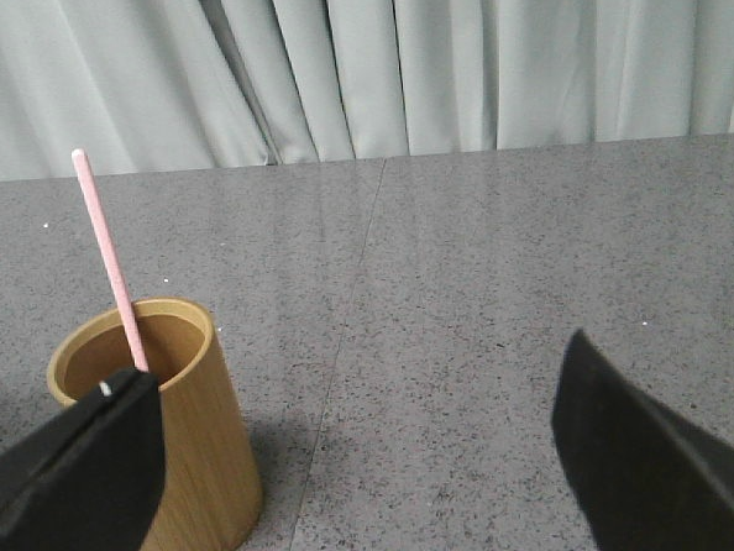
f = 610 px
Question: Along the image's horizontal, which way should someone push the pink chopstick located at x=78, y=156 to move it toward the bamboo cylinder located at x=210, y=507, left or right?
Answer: Right.

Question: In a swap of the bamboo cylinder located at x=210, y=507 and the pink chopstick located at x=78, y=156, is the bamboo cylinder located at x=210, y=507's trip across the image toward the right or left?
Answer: Left.

